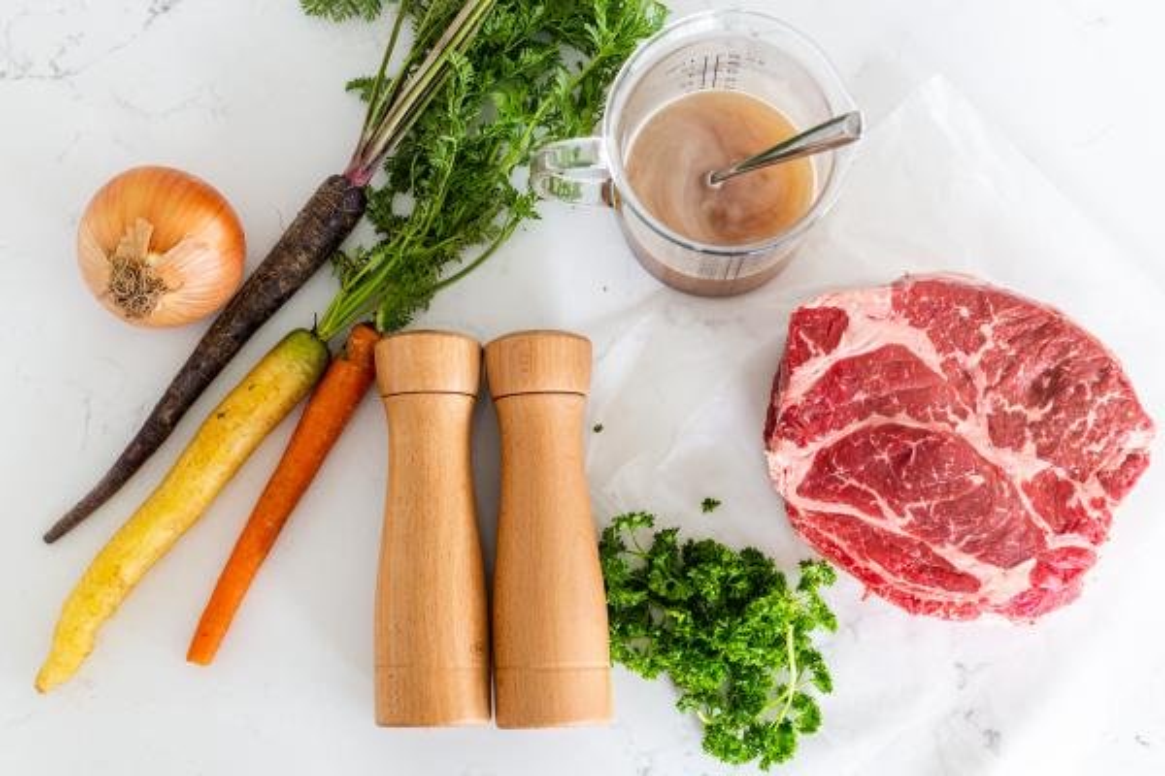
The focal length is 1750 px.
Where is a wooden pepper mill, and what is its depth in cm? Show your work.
Position in the image: (544, 538)
Opposite edges: (536, 332), (552, 724)
Apparent size = sqrt((552 - 536)**2 + (724 - 332)**2) = 392 px
Physical size ~ 18.8 cm
Distance from the camera = focal length * physical size / apparent size = 1750 * 18.8 / 392 = 83.9 cm
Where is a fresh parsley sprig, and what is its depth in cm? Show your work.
Position in the image: (721, 635)
Opposite edges: (608, 526), (816, 728)
Apparent size = sqrt((816 - 608)**2 + (728 - 526)**2) = 290 px
Physical size ~ 14.4 cm
Distance from the camera = focal length * physical size / apparent size = 1750 * 14.4 / 290 = 86.9 cm
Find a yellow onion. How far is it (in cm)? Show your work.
Position in the image: (160, 247)
Opposite edges: (82, 218), (241, 276)
Apparent size = sqrt((241 - 82)**2 + (276 - 218)**2) = 169 px
Physical size ~ 8.4 cm
Distance from the camera = focal length * physical size / apparent size = 1750 * 8.4 / 169 = 87.0 cm
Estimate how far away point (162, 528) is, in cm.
89.8
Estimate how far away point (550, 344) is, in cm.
85.2
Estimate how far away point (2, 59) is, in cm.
93.8
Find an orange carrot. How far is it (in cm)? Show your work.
Position in the image: (288, 484)
Opposite edges: (195, 662), (369, 328)
Apparent size = sqrt((369 - 195)**2 + (662 - 328)**2) = 377 px
Physical size ~ 19.4 cm
Distance from the camera = focal length * physical size / apparent size = 1750 * 19.4 / 377 = 90.1 cm
